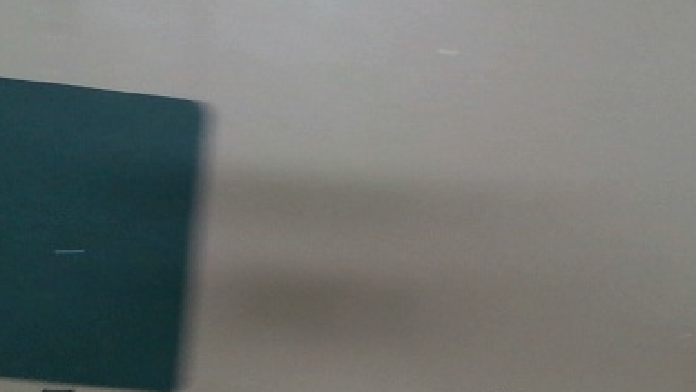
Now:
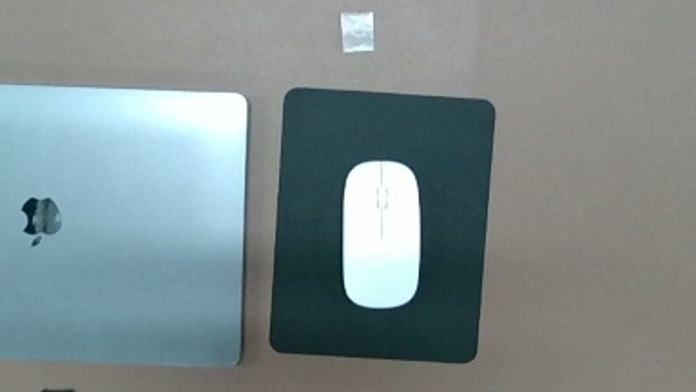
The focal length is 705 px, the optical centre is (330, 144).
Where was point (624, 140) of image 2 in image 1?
[356, 154]
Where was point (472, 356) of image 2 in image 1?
[171, 385]
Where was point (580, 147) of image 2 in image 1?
[306, 160]
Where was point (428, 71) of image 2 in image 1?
[134, 65]
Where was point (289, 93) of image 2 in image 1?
out of view
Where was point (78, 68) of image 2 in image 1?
out of view
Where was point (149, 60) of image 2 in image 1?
out of view
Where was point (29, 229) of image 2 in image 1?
out of view
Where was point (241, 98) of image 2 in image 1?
out of view
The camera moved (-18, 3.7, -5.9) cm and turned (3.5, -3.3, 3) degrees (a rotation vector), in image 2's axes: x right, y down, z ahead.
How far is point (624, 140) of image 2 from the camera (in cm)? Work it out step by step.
Match in image 1: (356, 154)
Lens distortion: small
Without the rotation = (356, 154) rotated by (-3.5, 3.3, -3) degrees = (399, 195)
Parallax in x = 399 − 624 = -225 px
Pixels from centre = 399 − 330 = 69 px
Depth = (focal length × move right − pixels from centre × move ahead) ÷ parallax = (705 × (-18) − 69 × (-5.9)) ÷ (-225) = (-12690 − (-407.1)) ÷ (-225) = -12282.9 ÷ (-225) = 54.6 cm
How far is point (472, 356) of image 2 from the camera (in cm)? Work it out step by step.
Match in image 1: (171, 385)
Lens distortion: small
Without the rotation = (171, 385) rotated by (-3.5, 3.3, -3) degrees = (224, 438)
Parallax in x = 224 − 472 = -248 px
Pixels from centre = 224 − 330 = -106 px
Depth = (focal length × move right − pixels from centre × move ahead) ÷ parallax = (705 × (-18) − (-106) × (-5.9)) ÷ (-248) = (-12690 − 625.4) ÷ (-248) = -13315.4 ÷ (-248) = 53.7 cm
